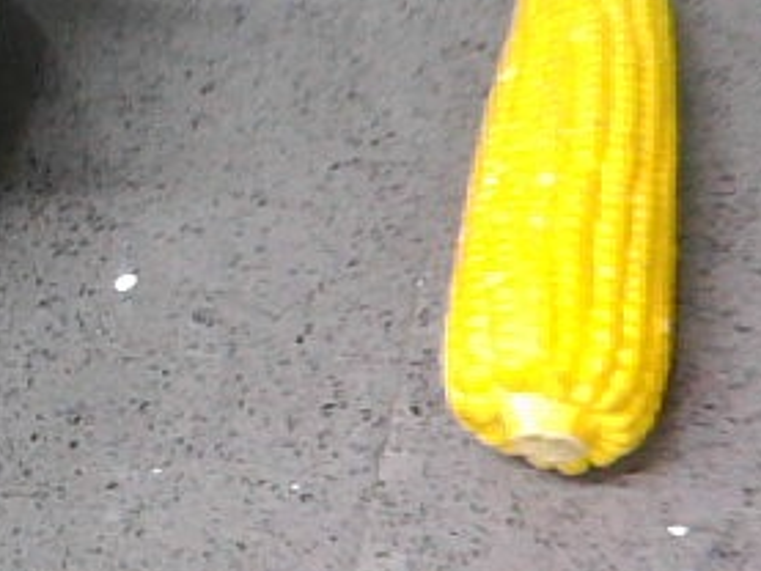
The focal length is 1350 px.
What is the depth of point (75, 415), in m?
0.343
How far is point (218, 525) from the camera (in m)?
0.324
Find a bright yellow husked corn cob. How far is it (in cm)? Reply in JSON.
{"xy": [561, 297], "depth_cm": 29.5}
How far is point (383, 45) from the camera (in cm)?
40.1
